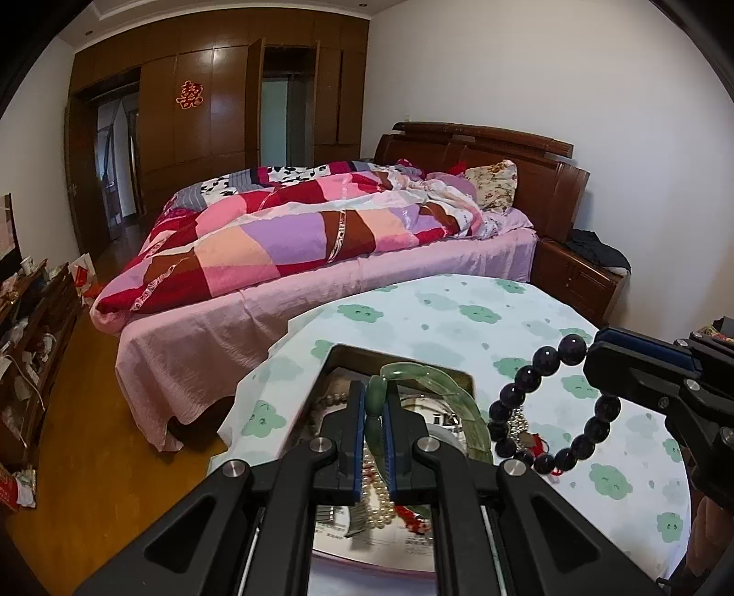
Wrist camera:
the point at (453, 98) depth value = 1783 millimeters
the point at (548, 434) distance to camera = 247 millimeters
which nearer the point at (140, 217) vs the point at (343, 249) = the point at (343, 249)
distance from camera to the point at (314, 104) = 2411 millimeters
